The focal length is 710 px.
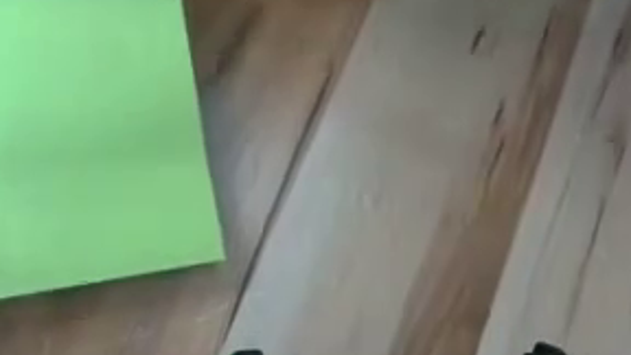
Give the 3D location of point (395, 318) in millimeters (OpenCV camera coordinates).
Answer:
(14, 24, 121)

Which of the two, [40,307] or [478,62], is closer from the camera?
[40,307]

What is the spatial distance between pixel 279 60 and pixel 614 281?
78 millimetres

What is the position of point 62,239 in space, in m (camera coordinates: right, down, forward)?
(-0.037, 0.009, 0.106)

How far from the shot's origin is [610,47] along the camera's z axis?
15.2cm

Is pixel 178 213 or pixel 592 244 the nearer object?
pixel 178 213

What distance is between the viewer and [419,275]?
124 mm

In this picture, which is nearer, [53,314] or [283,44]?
[53,314]

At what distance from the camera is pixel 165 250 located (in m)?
0.11

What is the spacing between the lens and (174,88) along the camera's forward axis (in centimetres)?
11.7

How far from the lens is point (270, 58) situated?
0.12 meters

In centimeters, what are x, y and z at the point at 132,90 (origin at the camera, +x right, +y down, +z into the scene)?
(-2.9, -1.3, 11.5)

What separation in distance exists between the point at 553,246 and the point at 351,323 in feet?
0.15

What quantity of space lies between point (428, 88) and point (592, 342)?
0.190 feet

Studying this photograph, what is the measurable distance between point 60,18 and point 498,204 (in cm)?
8.2

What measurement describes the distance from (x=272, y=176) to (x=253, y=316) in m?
0.02

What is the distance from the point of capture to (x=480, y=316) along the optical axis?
0.13 m

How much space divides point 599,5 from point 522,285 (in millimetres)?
65

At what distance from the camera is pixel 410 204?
127 millimetres

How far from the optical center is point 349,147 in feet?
0.41

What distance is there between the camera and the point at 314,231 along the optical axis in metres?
0.12
